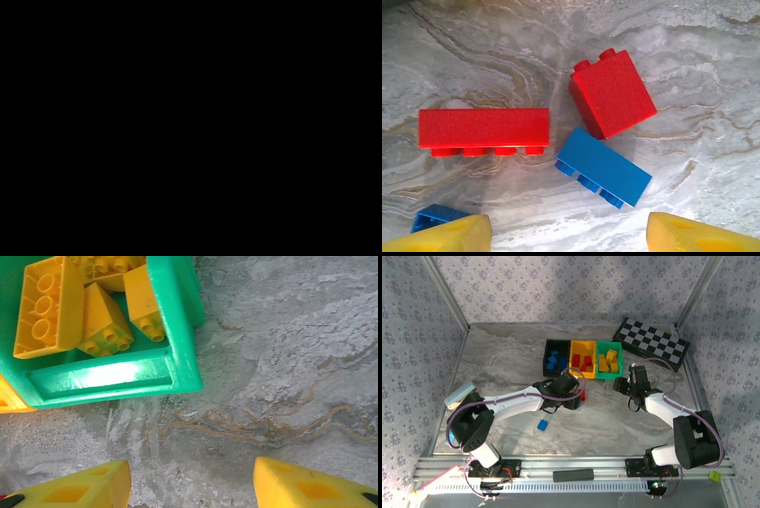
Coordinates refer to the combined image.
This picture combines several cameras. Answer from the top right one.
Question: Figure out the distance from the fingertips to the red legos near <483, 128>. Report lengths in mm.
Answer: approx. 63 mm

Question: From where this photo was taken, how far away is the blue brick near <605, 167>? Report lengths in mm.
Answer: approx. 128 mm

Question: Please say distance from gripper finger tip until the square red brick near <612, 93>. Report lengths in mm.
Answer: approx. 71 mm

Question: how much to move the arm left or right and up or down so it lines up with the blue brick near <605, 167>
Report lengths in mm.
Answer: right 19 mm / up 1 mm

